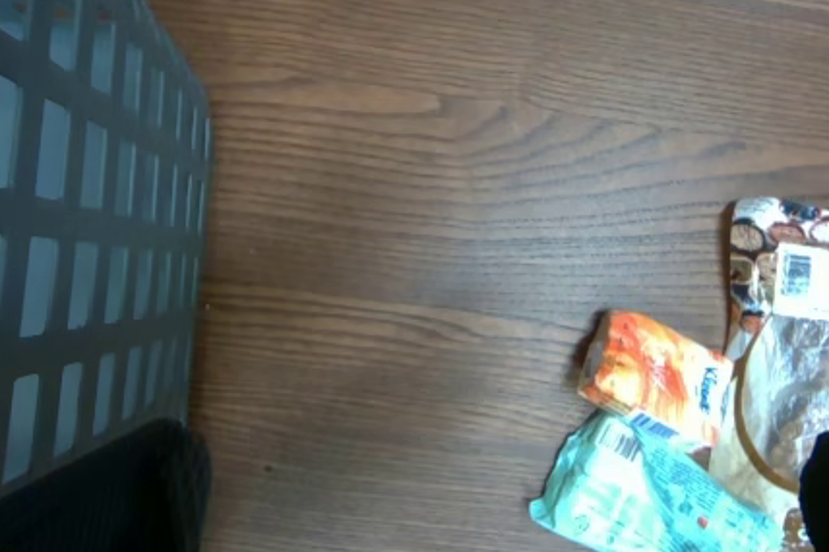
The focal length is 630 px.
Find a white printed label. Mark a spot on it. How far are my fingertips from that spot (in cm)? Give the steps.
Where the fingertips would meet: at (494, 457), depth ≈ 9.5 cm
White printed label: at (822, 281), depth ≈ 34.2 cm
Forward = object depth - fingertip depth = 34.2 - 9.5 = 24.7 cm
Right of the fingertips ≈ 17.6 cm
Down from the fingertips ≈ -0.8 cm
Total distance = √(forward² + right² + down²) = √(24.7² + 17.6² + (-0.8)²) = 30.3 cm
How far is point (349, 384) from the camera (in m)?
0.351
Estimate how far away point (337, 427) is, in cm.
34.9
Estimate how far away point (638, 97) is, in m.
0.378
